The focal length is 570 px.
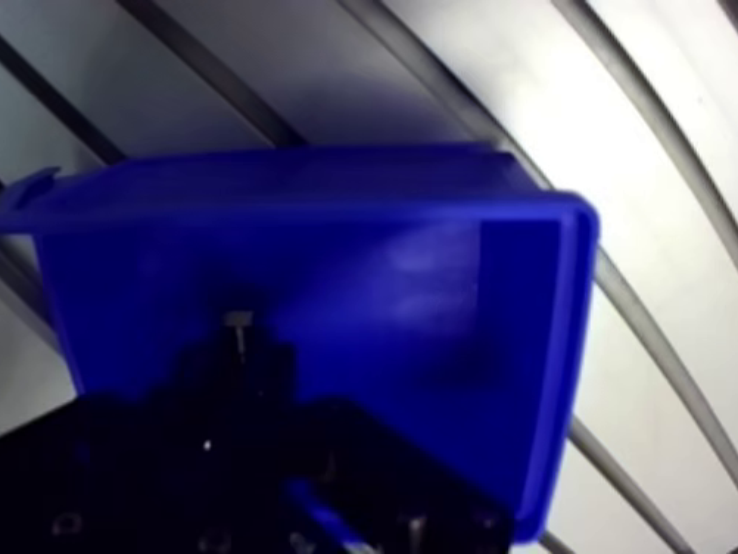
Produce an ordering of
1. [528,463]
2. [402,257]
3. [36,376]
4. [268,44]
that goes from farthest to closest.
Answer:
[36,376], [402,257], [268,44], [528,463]

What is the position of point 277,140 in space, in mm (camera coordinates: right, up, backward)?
(-31, 46, -187)

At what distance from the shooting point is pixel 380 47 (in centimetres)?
16.9

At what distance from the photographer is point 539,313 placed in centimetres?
13.5

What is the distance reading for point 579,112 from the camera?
0.562 ft

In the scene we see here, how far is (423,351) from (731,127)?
143 millimetres

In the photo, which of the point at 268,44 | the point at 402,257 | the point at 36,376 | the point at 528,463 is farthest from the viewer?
the point at 36,376

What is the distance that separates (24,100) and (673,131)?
242 mm

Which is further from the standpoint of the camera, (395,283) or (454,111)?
(395,283)

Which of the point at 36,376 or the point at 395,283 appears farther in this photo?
the point at 36,376

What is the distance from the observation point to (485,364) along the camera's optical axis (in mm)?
195

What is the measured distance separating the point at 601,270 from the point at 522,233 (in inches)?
2.76

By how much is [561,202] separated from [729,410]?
0.179 meters

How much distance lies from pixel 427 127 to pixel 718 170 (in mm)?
107

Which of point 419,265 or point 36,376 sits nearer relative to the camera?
point 419,265

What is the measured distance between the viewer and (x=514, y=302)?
0.517 ft

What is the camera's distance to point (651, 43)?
0.519 feet

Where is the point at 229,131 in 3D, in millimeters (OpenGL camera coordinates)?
(-47, 50, -184)

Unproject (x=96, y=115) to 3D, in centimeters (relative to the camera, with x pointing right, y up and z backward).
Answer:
(-9.9, 6.0, -18.3)

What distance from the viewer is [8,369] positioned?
223 millimetres

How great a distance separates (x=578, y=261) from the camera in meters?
0.118

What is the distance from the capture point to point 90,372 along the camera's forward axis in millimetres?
191
